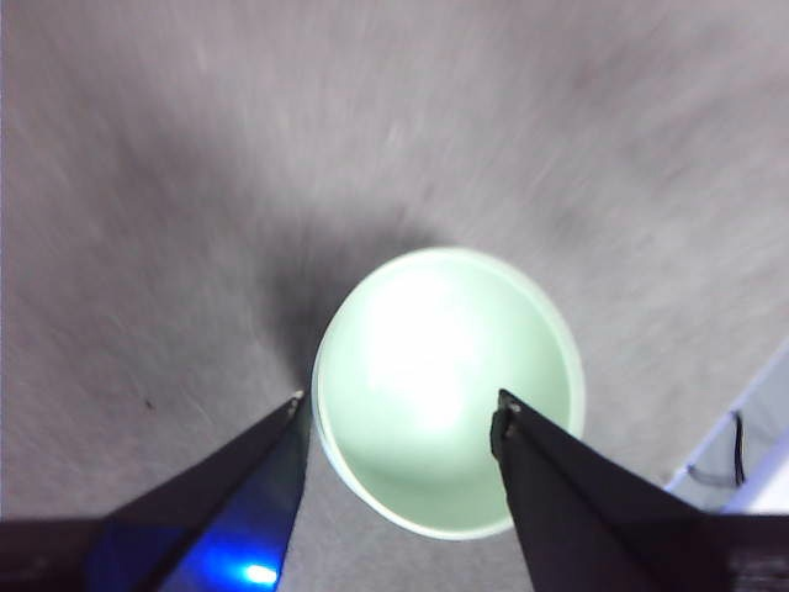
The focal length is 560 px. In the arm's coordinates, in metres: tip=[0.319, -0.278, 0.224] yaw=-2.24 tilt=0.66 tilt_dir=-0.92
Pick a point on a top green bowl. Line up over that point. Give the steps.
Top green bowl: at (446, 389)
Going straight down, the gripper lands at: (343, 438)
Offset right in the picture ≈ 0.066 m
Offset up in the picture ≈ 0.031 m
Picture right, in the arm's axes = (cos(yaw), sin(yaw)) = (cos(-2.24), sin(-2.24)) = (-0.620, -0.784)
Picture up, in the arm's axes = (-sin(yaw), cos(yaw)) = (0.784, -0.620)
Move = offset right × picture right + offset up × picture up = 0.066 × (-0.620, -0.784) + 0.031 × (0.784, -0.620) = (-0.017, -0.071) m
Target = tip + move = (0.319, -0.278) + (-0.017, -0.071) = (0.302, -0.349) m
Length of the move = √((-0.017)² + (-0.071)²) = 0.073 m
Lined up before the move (within 0.02 m)? 0.073 ≥ 0.02, so no
